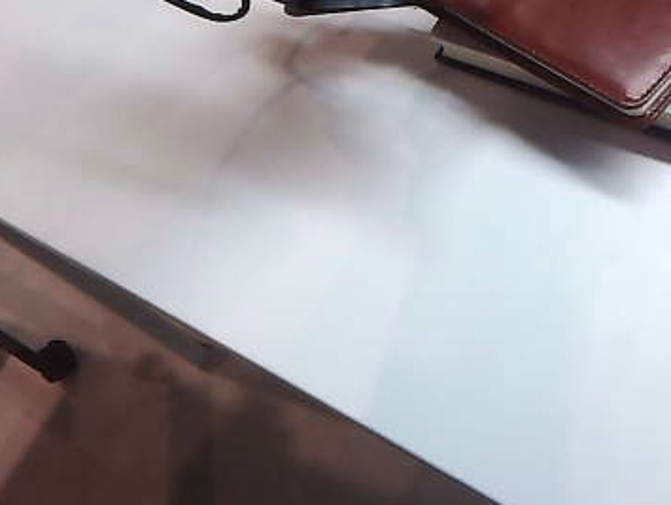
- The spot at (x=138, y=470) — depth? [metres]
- Its depth is about 1.29 m.
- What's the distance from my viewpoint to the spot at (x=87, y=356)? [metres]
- Somewhere near 1.39 m.
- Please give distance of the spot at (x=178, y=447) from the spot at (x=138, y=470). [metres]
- About 0.07 m, straight-line.
